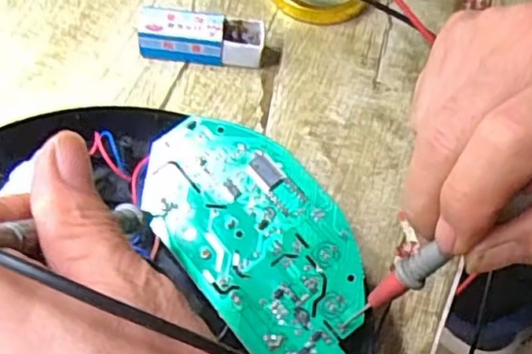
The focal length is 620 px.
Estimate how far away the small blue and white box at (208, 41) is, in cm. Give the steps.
Edge pixels: (136, 30), (264, 45)
Real span: about 7.6 cm
Span in the image = sqrt((264 - 136)^2 + (45 - 30)^2) = 129 px
Depth = focal length * real span / span in the image = 620 * 7.6 / 129 = 36.5 cm
